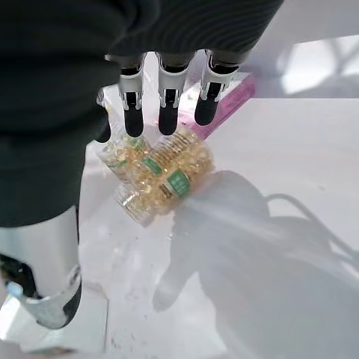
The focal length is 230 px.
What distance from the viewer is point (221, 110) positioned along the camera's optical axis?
0.270 meters

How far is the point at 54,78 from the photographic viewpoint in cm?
4.6

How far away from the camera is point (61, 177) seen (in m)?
0.059

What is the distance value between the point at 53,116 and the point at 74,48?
1.5 centimetres

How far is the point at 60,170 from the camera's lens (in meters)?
0.057

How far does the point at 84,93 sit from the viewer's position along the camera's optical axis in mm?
52

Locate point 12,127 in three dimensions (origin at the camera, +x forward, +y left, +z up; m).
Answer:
(0.047, 0.036, 0.011)

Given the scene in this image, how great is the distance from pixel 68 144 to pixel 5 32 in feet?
0.077

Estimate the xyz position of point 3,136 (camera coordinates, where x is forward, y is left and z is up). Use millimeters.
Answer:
(47, 38, 9)

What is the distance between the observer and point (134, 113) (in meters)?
0.145

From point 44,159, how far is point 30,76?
0.018 m

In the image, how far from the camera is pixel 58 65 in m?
0.045

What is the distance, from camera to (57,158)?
5.4 cm

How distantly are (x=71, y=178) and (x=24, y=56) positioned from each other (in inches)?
1.20

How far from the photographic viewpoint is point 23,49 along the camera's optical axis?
4.1 centimetres

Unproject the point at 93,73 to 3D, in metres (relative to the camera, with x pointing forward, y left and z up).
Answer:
(0.052, 0.020, 0.024)

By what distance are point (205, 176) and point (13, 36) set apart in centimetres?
18.2
